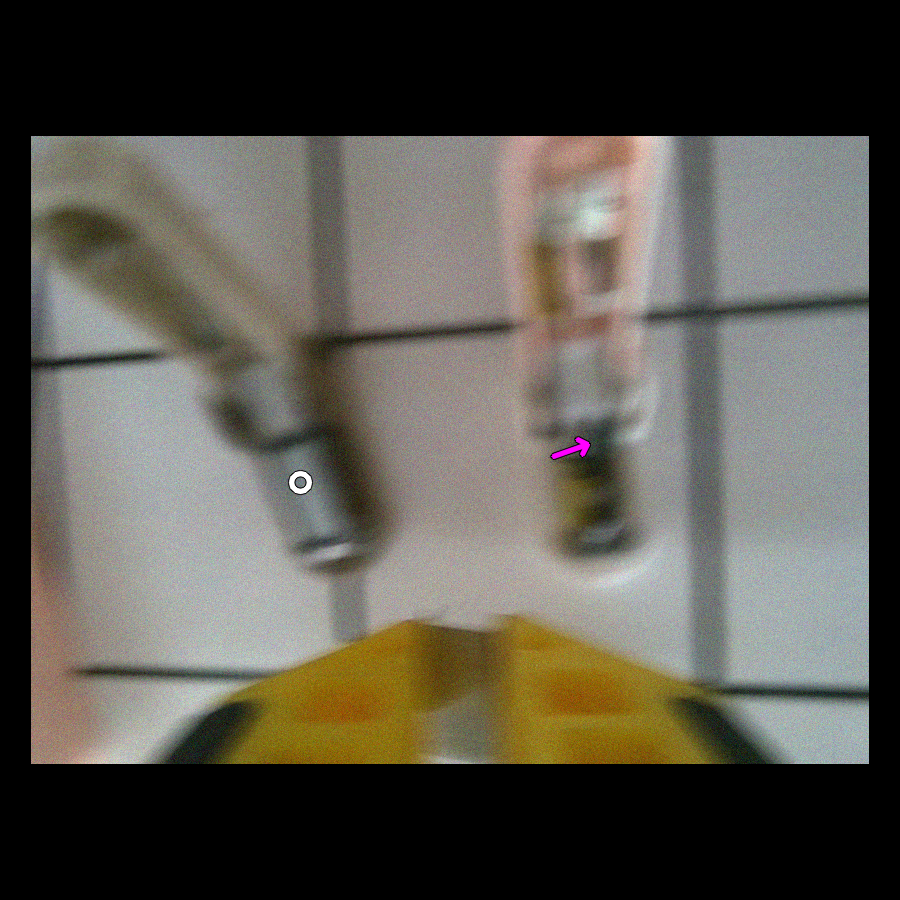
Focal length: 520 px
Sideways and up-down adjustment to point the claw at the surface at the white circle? left by 41 mm; up by 6 mm
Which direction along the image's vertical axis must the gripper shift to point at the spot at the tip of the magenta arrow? up
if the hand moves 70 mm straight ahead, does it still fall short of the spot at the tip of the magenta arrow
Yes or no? no
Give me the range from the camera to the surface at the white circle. about 134 mm
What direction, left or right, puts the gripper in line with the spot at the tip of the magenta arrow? right
